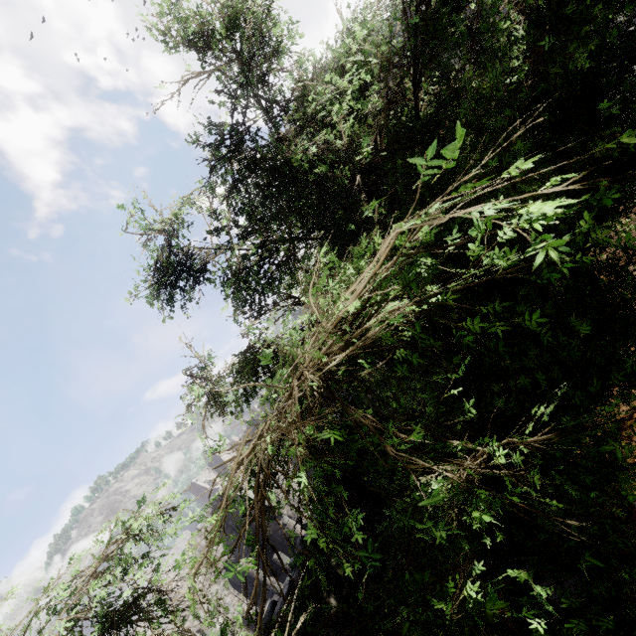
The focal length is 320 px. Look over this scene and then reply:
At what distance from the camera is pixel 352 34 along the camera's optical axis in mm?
5941

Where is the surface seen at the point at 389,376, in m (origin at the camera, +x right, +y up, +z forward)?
(1.66, -1.36, 7.43)

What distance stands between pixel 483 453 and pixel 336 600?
626 centimetres

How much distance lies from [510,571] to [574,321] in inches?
62.1

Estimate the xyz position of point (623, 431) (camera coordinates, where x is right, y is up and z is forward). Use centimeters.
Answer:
(797, -297, 829)

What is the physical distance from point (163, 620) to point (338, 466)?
26303mm

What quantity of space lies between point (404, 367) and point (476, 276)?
4442mm

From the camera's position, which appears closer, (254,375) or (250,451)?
(250,451)

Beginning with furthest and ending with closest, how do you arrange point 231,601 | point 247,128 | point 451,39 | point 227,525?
point 227,525
point 231,601
point 247,128
point 451,39

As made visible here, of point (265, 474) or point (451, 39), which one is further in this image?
point (451, 39)

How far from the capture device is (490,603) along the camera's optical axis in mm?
1358

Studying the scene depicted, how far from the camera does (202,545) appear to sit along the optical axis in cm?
2244

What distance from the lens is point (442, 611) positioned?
23.8 ft

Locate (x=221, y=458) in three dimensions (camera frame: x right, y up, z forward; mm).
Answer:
(-13778, -19995, 45219)

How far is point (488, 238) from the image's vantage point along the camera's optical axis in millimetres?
4465

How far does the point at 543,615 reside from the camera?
1.79m

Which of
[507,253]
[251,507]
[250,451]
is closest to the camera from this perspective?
[507,253]

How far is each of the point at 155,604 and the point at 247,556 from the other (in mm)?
24343

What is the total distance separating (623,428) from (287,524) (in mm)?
14811

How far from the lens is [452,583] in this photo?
215 centimetres

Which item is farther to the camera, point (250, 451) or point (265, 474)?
point (250, 451)

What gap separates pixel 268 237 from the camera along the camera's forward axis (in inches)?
196

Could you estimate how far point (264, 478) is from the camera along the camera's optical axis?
169 cm
